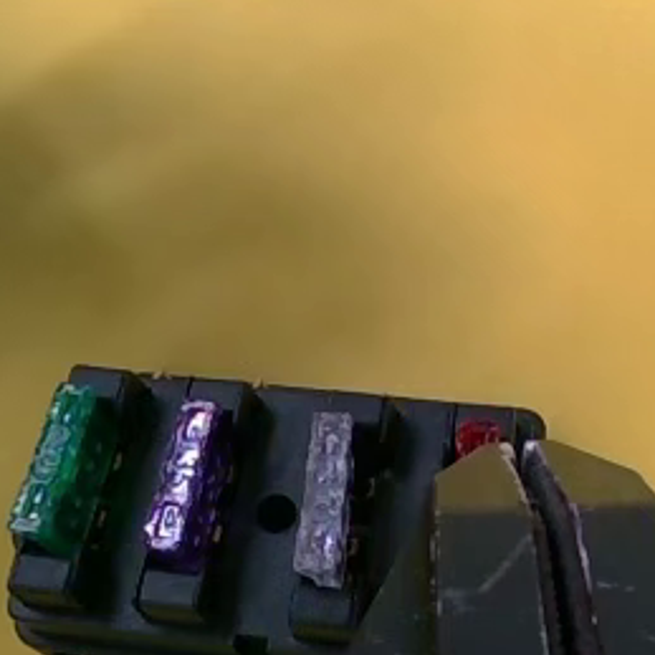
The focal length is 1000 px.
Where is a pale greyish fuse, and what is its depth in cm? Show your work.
Pixel: (324, 509)
Endpoints: (318, 582), (329, 413)
Size in the image = √((329 − 318)² + (582 − 413)²) = 169 px
Physical size ≈ 2.2 cm
Distance from the camera = focal length × physical size ÷ size in the image = 1000 × 2.2 ÷ 169 = 13.0 cm
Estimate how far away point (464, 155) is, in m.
0.176
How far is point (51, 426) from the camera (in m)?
0.130
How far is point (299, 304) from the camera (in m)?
0.165
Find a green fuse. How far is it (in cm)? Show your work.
Pixel: (56, 504)
Endpoints: (41, 547), (93, 391)
Size in the image = √((93 − 41)² + (547 − 391)²) = 164 px
Physical size ≈ 2.1 cm
Distance from the camera = focal length × physical size ÷ size in the image = 1000 × 2.1 ÷ 164 = 12.8 cm
